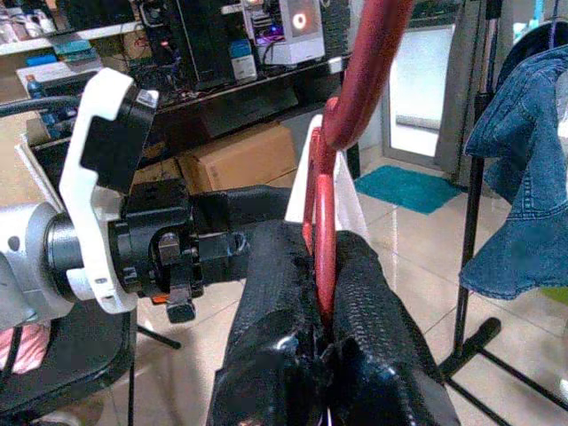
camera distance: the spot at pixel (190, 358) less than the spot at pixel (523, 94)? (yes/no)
no
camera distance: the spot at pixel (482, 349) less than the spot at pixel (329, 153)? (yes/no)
no
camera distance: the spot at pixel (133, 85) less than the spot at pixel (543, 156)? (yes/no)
yes
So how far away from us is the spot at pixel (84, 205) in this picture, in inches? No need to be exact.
The camera is 6 inches from the spot at pixel (84, 205).
